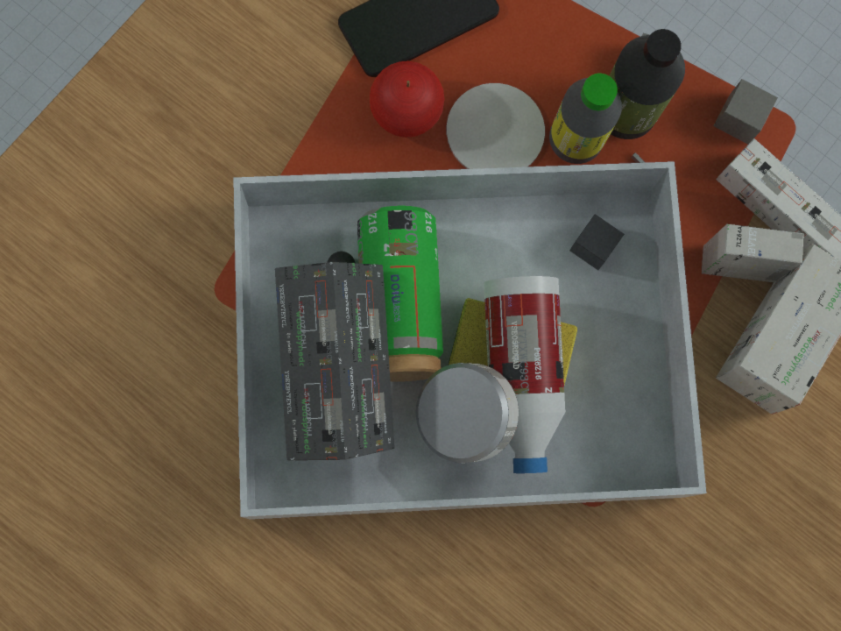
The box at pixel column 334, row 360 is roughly 9.7 cm across.
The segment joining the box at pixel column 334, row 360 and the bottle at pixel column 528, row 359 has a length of 17.4 cm.
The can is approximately 8.8 cm in width.
